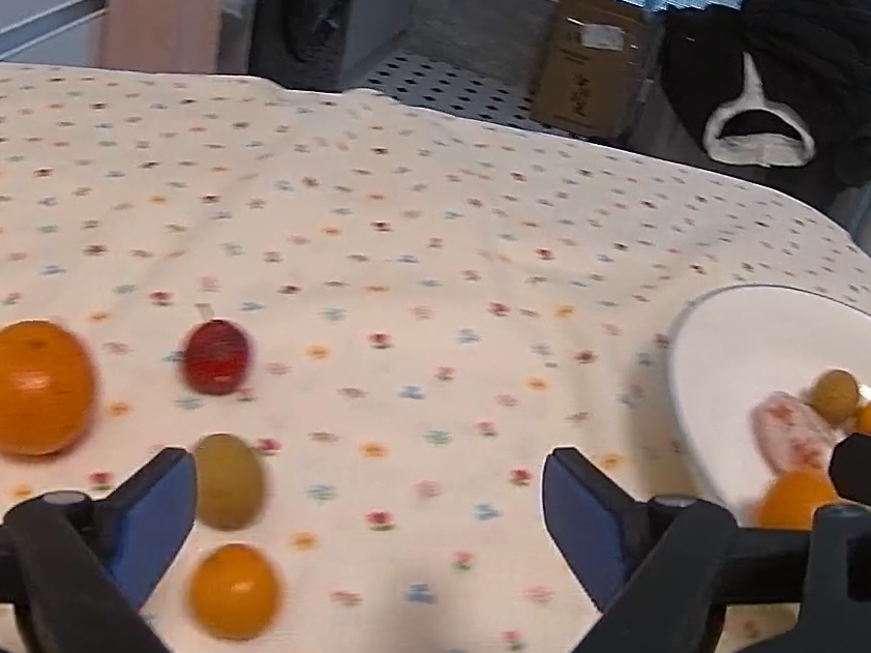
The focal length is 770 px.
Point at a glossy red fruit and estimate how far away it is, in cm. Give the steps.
Location: (216, 352)
Edge pixels: (216, 319), (216, 394)
Size in pixels = 394 - 319 = 75 px
Real size: about 2.6 cm
Distance from the camera = focal length * real size / size in pixels = 770 * 2.6 / 75 = 26.7 cm
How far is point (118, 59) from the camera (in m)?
1.139
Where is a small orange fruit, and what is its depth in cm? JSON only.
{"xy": [32, 375], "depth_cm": 21.3}
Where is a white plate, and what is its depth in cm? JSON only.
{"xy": [751, 342], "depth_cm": 31.4}
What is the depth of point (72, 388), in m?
0.219
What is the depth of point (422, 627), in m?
0.206
